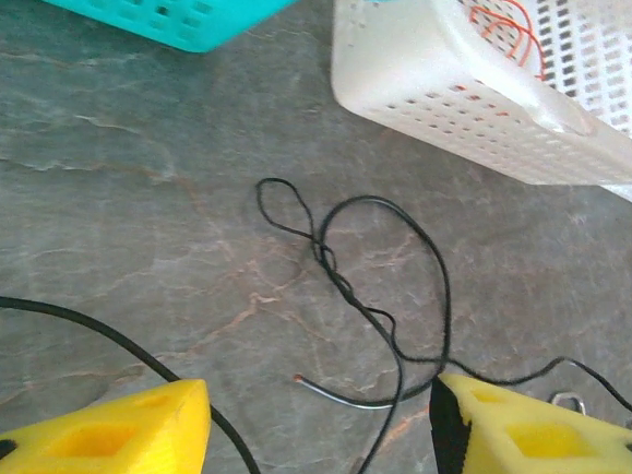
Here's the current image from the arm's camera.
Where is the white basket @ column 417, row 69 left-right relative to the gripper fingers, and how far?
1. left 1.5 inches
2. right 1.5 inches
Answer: 2. right 1.5 inches
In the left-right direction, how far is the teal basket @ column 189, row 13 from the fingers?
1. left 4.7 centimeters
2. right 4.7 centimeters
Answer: 1. left 4.7 centimeters
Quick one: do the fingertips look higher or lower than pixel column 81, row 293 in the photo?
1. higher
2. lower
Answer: 2. lower
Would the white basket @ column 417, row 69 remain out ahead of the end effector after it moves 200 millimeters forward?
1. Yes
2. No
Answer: 2. No
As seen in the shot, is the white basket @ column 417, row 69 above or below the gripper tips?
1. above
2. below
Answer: 1. above
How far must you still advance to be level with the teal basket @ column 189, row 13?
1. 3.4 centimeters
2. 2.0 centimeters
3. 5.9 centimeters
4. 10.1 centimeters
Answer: 4. 10.1 centimeters
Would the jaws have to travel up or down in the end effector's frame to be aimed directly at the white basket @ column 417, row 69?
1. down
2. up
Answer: 2. up
